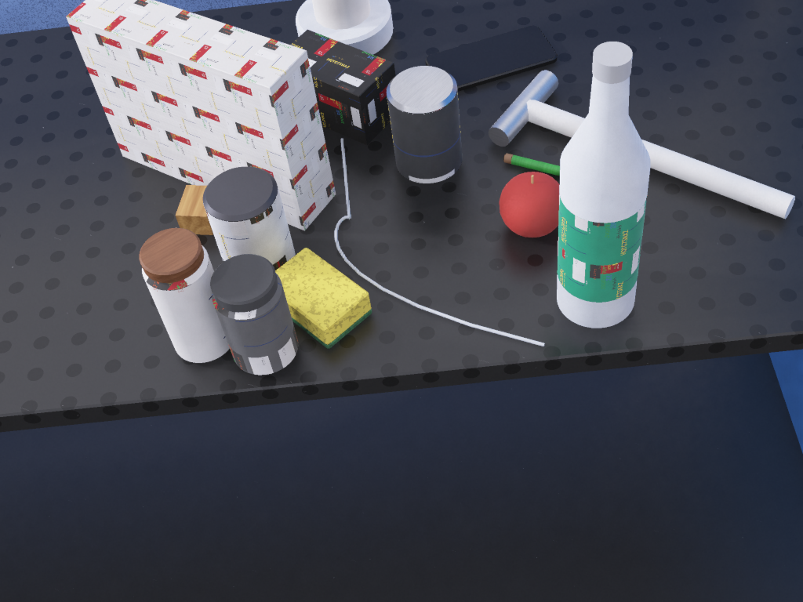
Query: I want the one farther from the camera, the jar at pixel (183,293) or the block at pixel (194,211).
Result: the block
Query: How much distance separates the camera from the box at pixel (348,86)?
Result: about 118.9 cm
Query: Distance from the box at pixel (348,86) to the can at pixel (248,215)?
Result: about 23.7 cm
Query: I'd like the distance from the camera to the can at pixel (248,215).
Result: about 103.2 cm
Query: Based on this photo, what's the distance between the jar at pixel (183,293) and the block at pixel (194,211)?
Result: about 20.1 cm
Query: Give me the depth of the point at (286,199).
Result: about 113.3 cm
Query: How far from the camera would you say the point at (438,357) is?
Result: about 104.0 cm
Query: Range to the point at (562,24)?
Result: about 133.7 cm
